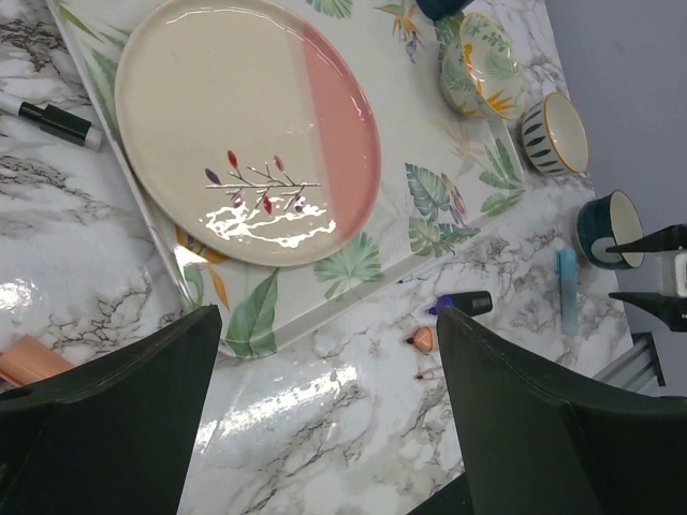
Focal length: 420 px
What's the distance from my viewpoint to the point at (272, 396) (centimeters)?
29.7 centimeters
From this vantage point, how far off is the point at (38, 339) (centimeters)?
22.3 centimeters
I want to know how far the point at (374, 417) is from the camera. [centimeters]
34.7 centimeters
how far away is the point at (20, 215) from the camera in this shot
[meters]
0.228 meters
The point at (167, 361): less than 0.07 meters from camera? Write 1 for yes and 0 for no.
0
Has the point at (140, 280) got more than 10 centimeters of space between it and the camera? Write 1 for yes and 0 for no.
1
